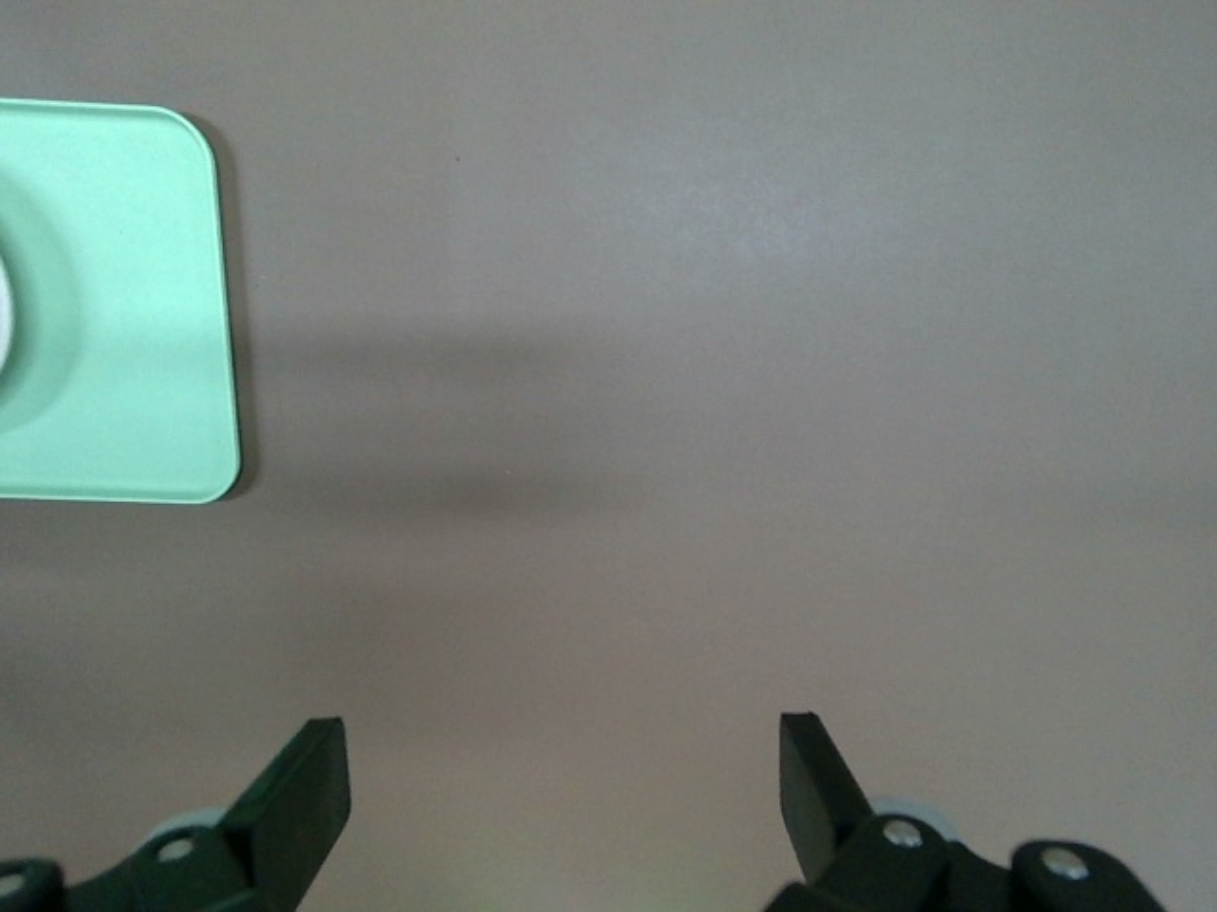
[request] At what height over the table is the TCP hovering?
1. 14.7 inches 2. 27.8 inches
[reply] 1
